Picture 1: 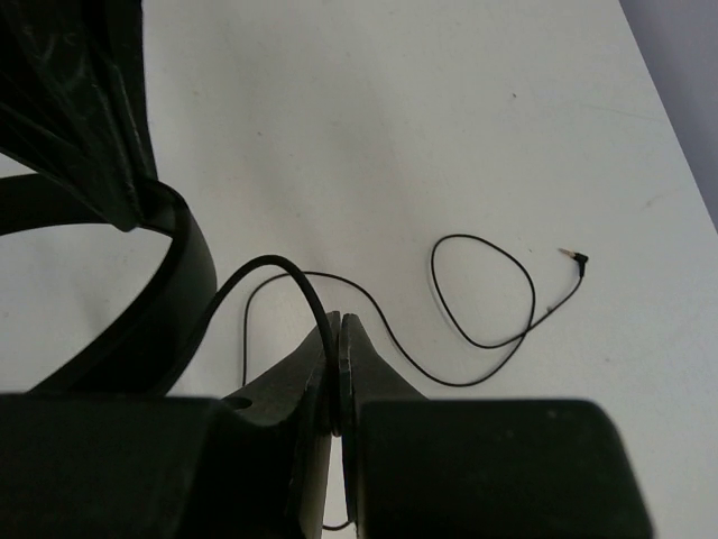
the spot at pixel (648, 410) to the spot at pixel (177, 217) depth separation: 0.27 metres.
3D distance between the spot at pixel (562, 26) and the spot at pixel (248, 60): 0.32 metres.
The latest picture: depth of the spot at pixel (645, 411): 0.40 metres.
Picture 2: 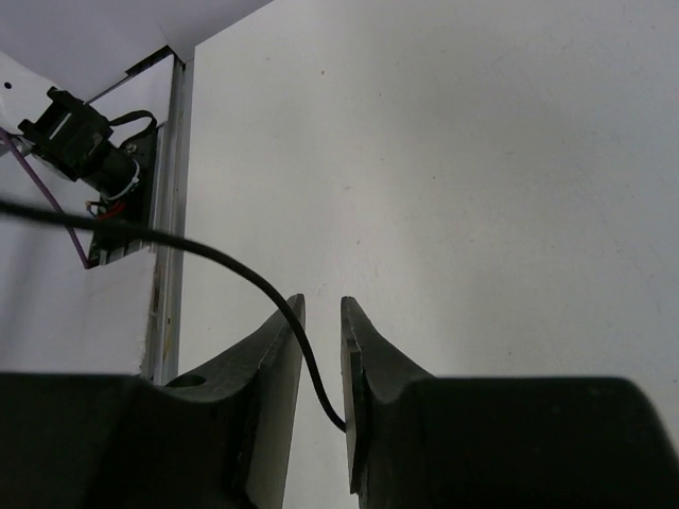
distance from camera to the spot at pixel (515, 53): 0.41 metres.
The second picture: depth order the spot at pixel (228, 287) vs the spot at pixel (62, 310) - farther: The spot at pixel (62, 310).
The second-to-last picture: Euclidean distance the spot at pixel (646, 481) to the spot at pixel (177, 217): 0.46 metres.
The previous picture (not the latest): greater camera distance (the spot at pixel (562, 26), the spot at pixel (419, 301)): The spot at pixel (562, 26).
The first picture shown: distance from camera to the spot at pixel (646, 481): 0.39 metres.
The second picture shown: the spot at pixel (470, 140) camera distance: 0.38 metres.
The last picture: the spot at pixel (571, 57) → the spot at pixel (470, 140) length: 0.12 metres.
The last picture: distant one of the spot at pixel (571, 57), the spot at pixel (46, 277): The spot at pixel (46, 277).
